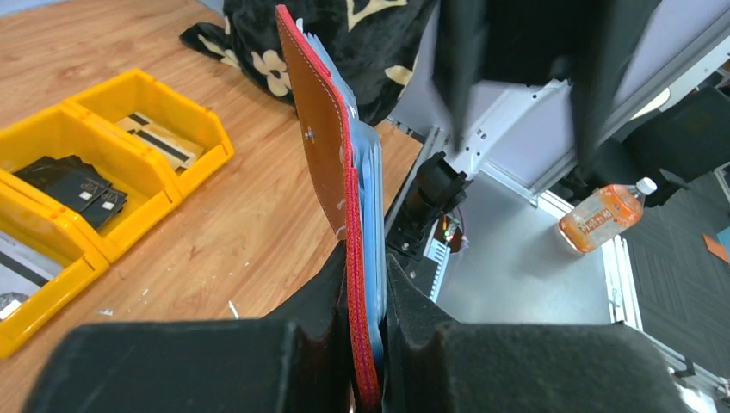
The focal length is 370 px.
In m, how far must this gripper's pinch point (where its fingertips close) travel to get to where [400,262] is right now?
0.479

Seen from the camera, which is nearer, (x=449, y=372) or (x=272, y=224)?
(x=449, y=372)

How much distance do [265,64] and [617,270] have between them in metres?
0.896

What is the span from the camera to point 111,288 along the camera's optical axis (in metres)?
0.430

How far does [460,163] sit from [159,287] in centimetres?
44.8

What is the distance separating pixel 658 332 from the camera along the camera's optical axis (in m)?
2.164

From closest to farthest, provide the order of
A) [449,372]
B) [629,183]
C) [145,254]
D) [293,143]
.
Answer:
[449,372]
[145,254]
[293,143]
[629,183]

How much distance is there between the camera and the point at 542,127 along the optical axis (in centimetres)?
81.6

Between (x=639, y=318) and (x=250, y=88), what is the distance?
949 millimetres

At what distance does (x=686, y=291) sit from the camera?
8.412 ft

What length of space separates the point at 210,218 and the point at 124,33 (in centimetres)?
43.6

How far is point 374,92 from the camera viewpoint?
732mm

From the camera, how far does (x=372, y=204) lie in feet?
0.321

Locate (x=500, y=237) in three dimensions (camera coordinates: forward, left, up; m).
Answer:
(0.774, -0.269, -0.056)

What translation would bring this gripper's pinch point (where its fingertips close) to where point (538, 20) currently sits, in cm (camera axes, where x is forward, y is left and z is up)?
(2.1, -7.8, 10.7)

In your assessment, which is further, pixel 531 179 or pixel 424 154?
pixel 531 179

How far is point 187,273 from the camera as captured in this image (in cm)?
47.5

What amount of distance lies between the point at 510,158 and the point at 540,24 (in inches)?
30.17

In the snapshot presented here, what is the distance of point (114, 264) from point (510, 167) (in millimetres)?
816

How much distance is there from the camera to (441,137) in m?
0.896

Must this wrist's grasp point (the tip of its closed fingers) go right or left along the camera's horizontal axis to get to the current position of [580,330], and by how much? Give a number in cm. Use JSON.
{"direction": "right", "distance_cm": 2.0}

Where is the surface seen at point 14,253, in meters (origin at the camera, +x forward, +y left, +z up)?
(0.395, 0.384, -0.046)

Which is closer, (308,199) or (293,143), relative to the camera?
(308,199)

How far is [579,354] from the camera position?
3.3 cm

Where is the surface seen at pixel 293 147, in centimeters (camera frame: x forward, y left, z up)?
(68.2, 14.4, 11.5)

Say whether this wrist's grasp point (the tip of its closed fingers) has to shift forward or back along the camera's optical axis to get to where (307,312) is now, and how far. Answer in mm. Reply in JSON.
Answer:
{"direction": "back", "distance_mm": 65}

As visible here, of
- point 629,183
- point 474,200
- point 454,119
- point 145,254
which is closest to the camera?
point 454,119
